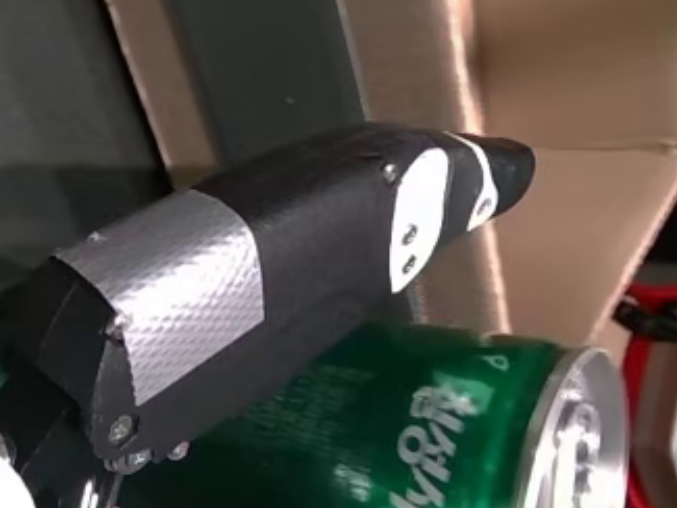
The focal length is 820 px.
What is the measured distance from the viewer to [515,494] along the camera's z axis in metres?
0.118

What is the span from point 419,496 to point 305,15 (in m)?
0.108

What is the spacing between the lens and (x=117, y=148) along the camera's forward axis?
0.217 metres

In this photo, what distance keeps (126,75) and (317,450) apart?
131 millimetres

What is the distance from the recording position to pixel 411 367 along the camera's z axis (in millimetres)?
132

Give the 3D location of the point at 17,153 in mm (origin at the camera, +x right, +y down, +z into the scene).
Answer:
(-77, -24, 190)

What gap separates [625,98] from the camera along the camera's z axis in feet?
1.162

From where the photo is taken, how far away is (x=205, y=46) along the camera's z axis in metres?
0.199

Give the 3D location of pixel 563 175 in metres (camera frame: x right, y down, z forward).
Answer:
(0.093, -0.032, 0.359)

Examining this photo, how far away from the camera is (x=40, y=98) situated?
19.5 cm

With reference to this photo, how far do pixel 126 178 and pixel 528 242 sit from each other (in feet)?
0.528

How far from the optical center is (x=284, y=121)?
0.200 meters

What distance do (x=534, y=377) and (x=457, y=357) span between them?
0.040 feet

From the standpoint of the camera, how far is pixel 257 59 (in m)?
0.194

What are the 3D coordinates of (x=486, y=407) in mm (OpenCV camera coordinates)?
(22, 23, 124)

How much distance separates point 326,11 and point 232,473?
3.94 inches

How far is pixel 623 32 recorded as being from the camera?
340 millimetres
